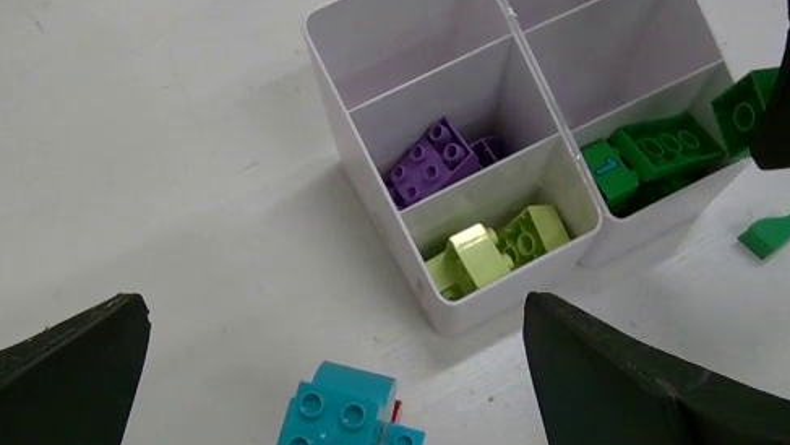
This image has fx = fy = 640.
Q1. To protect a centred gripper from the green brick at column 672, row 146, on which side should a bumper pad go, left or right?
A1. Right

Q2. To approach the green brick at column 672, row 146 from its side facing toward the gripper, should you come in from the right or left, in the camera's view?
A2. Left

